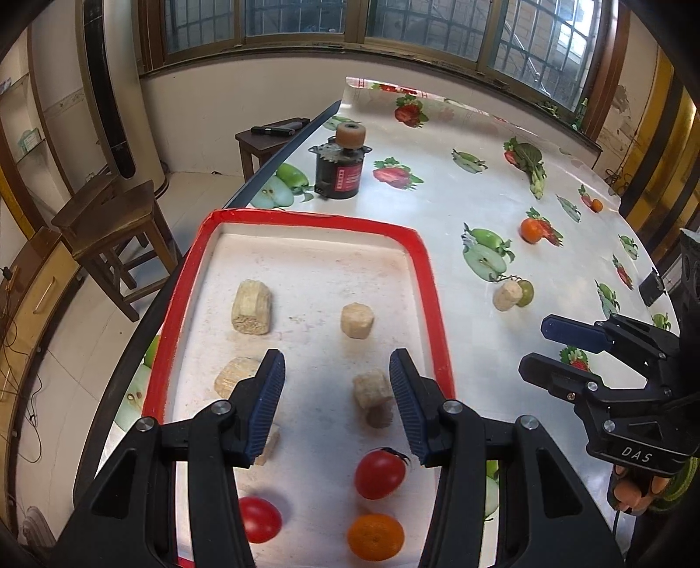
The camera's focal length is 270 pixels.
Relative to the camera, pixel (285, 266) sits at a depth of 0.240 metres.
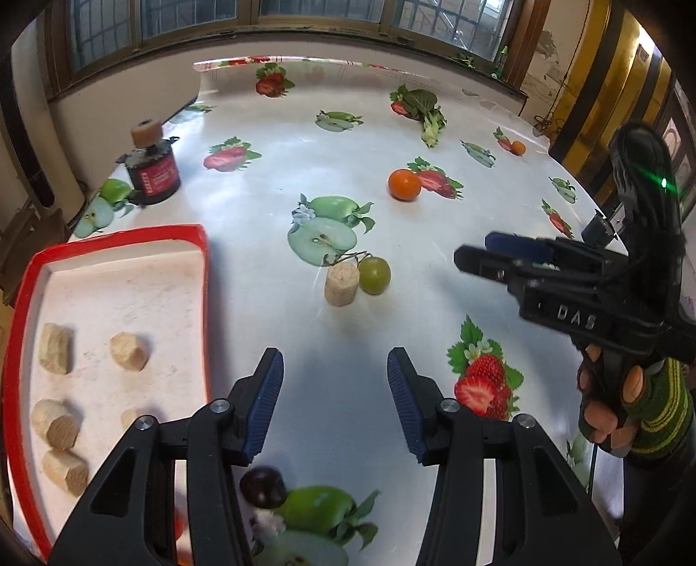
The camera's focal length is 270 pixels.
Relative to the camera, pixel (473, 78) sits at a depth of 0.860 metres.
